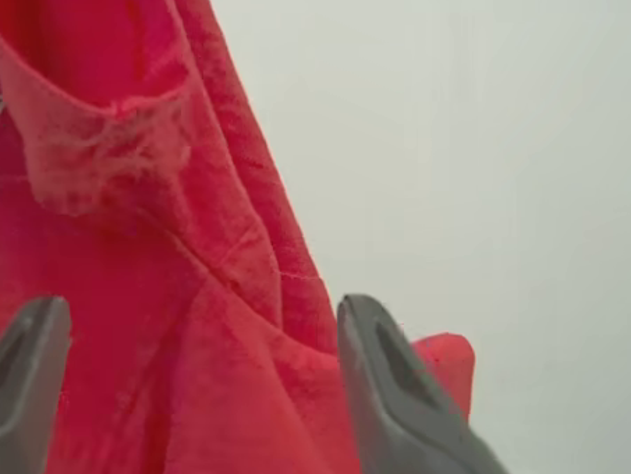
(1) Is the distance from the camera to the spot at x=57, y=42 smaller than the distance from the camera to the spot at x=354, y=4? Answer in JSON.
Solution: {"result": true}
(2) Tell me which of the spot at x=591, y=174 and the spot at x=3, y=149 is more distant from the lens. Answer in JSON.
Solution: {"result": "spot at x=591, y=174"}
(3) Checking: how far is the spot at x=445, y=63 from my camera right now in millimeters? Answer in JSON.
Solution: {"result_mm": 563}
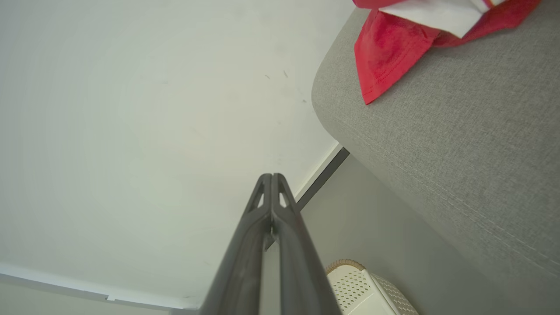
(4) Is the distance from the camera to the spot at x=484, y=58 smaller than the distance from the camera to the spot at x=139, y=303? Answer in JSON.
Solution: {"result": true}
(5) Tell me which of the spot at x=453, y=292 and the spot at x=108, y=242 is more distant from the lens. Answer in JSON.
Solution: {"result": "spot at x=108, y=242"}
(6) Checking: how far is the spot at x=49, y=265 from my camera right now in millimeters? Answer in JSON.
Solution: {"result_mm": 766}
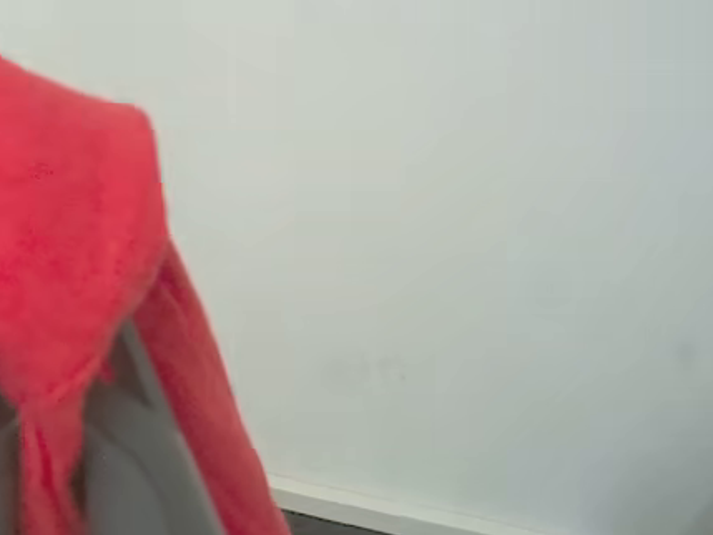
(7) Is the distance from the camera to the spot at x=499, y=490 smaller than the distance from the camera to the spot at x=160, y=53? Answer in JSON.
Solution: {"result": false}
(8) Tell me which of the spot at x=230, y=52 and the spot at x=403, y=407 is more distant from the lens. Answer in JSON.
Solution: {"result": "spot at x=403, y=407"}
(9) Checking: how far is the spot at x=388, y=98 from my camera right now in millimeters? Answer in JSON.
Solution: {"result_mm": 535}
